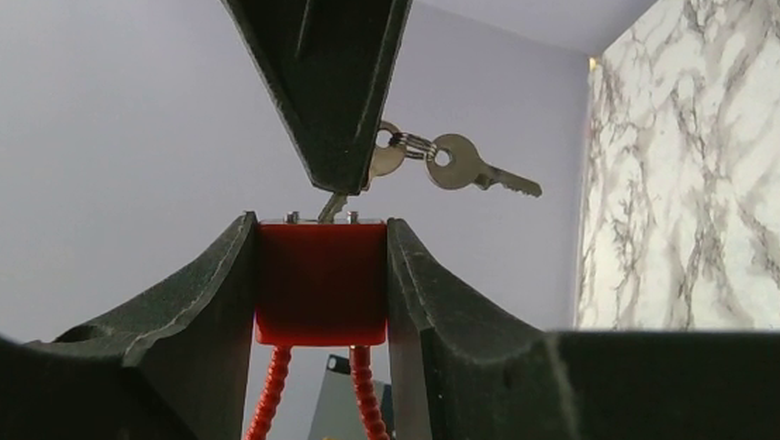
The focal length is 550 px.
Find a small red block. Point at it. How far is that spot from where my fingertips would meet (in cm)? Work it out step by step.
Where the fingertips would meet: at (325, 233), depth ≈ 14.9 cm
Small red block: at (321, 272), depth ≈ 13.6 cm
Ahead = object depth - fingertip depth = 13.6 - 14.9 = -1.3 cm
Right of the fingertips ≈ 0.0 cm
Down from the fingertips ≈ 0.8 cm
Total distance = √(ahead² + right² + down²) = √((-1.3)² + 0.0² + 0.8²) = 1.5 cm
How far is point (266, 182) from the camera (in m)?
0.757
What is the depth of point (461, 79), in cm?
88.7
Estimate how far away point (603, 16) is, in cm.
86.9
